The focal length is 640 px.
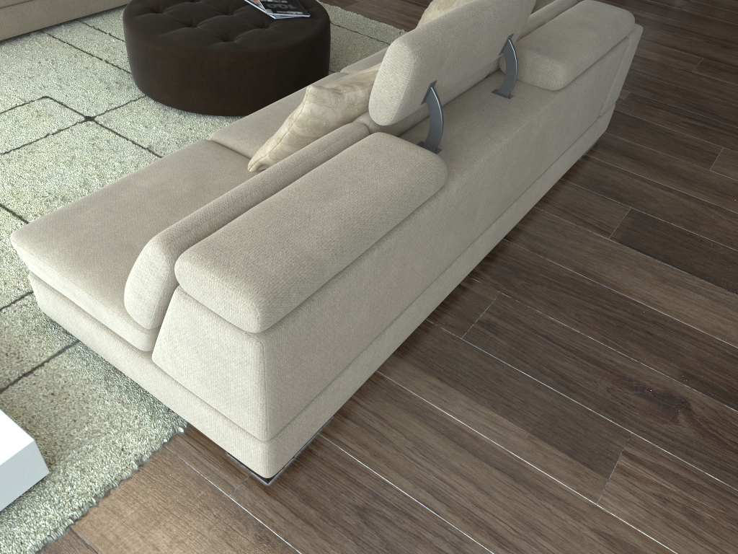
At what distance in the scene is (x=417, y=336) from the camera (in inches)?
85.6

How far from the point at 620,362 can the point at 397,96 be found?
1.17 meters

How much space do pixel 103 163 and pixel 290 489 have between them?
176 centimetres

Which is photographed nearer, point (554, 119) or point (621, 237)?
point (554, 119)

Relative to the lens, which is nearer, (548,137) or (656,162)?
(548,137)

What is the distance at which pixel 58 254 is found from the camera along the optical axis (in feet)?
5.82

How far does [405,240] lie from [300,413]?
20.8 inches

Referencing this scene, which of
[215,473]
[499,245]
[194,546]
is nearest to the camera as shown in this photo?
[194,546]

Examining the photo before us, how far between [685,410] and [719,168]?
1684 mm

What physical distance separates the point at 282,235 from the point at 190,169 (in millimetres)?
861

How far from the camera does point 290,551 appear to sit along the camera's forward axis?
159 centimetres

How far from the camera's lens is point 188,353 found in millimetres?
1538

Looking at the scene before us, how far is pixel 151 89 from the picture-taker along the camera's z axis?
3.14 meters

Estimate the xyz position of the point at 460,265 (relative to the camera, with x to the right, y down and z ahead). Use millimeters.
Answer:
(318, -41, 2209)

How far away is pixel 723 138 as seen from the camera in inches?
135

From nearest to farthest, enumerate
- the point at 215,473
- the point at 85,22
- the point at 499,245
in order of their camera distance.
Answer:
the point at 215,473, the point at 499,245, the point at 85,22

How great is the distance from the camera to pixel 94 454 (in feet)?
5.68

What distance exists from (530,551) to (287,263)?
3.23 feet

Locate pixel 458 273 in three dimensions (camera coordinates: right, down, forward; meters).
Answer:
(0.31, -0.01, 2.22)

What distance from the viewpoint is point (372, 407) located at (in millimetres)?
1939

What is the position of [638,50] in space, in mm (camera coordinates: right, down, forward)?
(1809, -1515, 4284)

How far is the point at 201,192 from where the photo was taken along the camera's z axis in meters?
2.03

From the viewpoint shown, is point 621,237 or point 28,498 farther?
point 621,237
